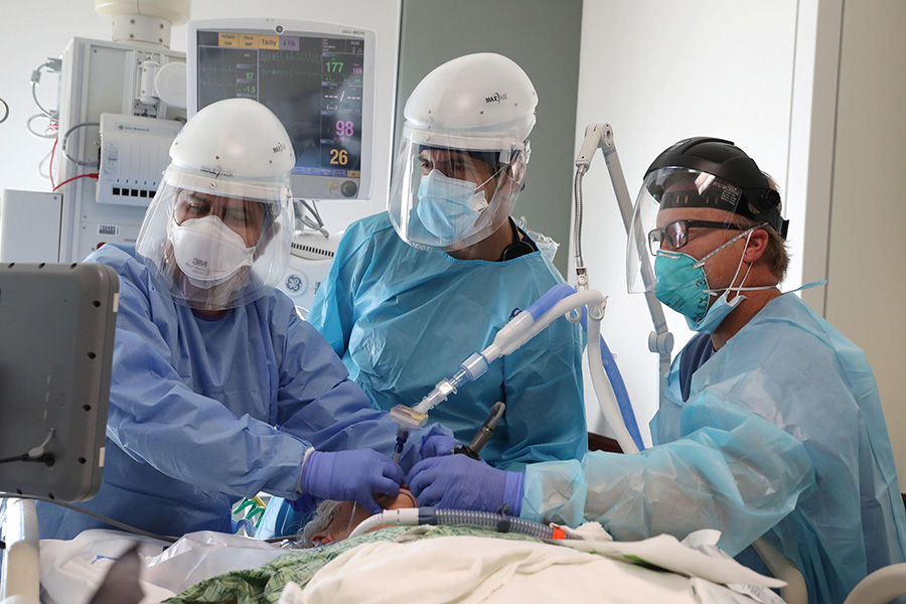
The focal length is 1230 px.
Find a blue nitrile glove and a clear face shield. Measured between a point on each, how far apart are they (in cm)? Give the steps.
Blue nitrile glove: pixel (465, 484), depth ≈ 212.3 cm
Clear face shield: pixel (216, 239), depth ≈ 230.2 cm
Difference in the image plane ≈ 63.4 cm
Depth difference = 230.2 - 212.3 = 17.9 cm
Total distance = √(difference in the image plane² + depth difference²) = √(63.4² + 17.9²) = 65.9 cm
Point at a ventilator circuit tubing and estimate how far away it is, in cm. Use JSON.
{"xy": [458, 521], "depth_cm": 202.1}
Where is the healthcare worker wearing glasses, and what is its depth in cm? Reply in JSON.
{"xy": [456, 271], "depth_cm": 273.6}
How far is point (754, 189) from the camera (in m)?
2.339
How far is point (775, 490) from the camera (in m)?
2.027
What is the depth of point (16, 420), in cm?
173.9
